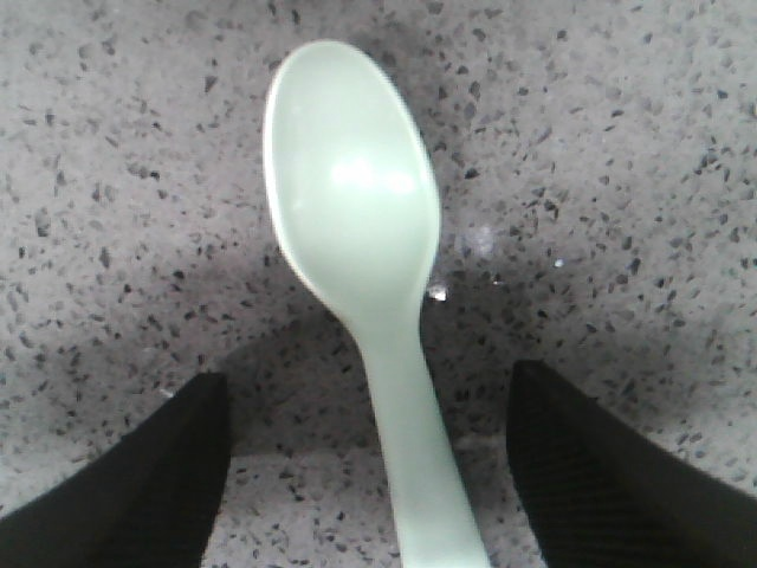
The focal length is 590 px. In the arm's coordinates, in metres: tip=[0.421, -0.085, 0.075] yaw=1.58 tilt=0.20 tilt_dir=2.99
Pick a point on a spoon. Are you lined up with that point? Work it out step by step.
Spoon: at (353, 195)
Spot straight below the gripper: (361, 385)
Error right in the picture ≈ -0.003 m
Error up in the picture ≈ 0.043 m
Picture right, in the arm's axes = (cos(yaw), sin(yaw)) = (cos(1.58), sin(1.58)) = (-0.009, 1.000)
Picture up, in the arm's axes = (-sin(yaw), cos(yaw)) = (-1.000, -0.009)
Move = error right × picture right + error up × picture up = -0.003 × (-0.009, 1.000) + 0.043 × (-1.000, -0.009) = (-0.043, -0.003) m
Goal = tip + move = (0.421, -0.085) + (-0.043, -0.003) = (0.378, -0.088) m
Length of the move = √((-0.043)² + (-0.003)²) = 0.043 m
Lined up (within 0.02 m)? 0.043 ≥ 0.02, so no
